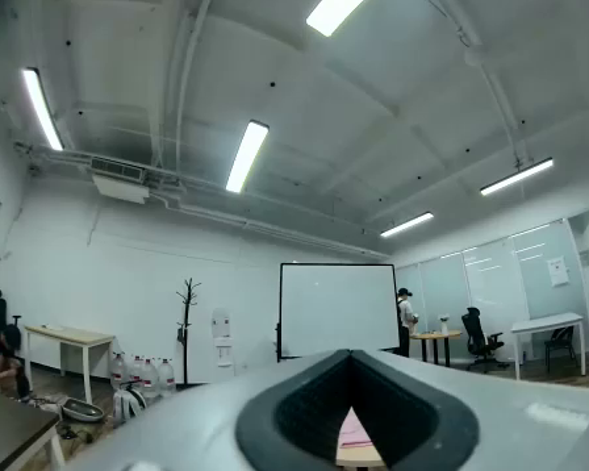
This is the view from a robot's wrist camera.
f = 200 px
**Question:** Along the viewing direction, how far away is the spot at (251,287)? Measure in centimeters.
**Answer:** 359.2cm

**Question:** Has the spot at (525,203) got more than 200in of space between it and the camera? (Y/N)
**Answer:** N

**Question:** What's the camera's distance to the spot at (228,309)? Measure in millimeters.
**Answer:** 3252mm

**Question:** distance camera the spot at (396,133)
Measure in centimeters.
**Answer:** 249.2cm

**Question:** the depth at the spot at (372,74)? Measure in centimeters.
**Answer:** 189.8cm

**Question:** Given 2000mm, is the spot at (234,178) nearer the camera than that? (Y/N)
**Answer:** N

